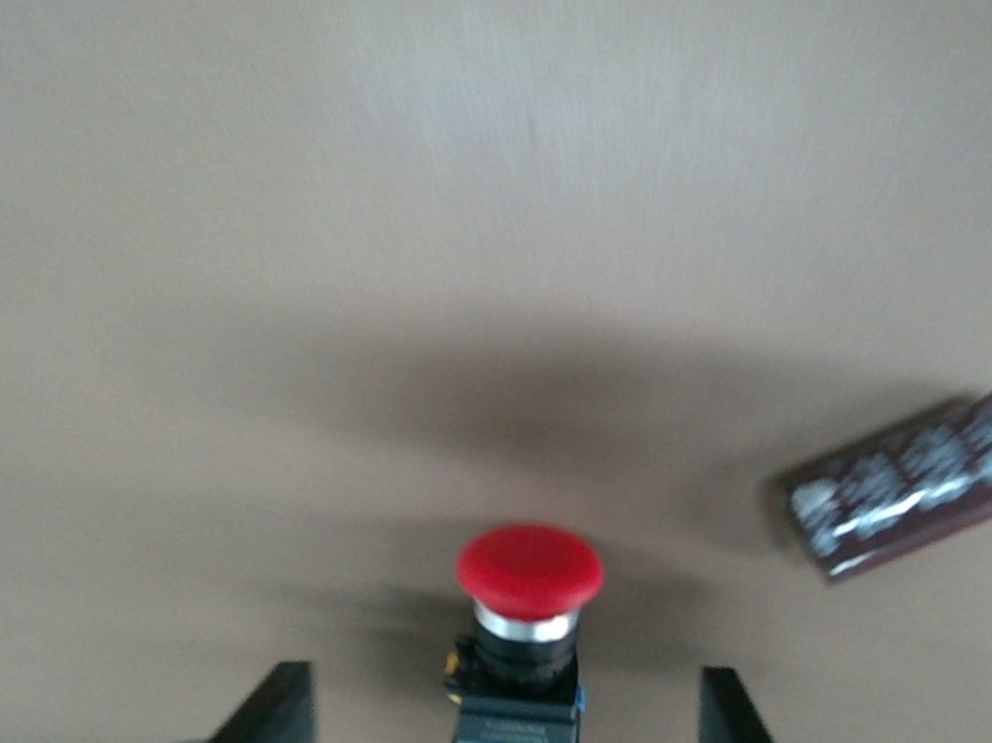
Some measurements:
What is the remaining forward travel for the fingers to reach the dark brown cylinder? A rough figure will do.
1 centimetre.

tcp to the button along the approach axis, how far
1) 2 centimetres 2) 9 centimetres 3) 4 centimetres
1

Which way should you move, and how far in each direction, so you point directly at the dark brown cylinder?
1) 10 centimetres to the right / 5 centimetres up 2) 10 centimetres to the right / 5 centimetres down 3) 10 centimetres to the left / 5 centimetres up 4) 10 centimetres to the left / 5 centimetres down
1

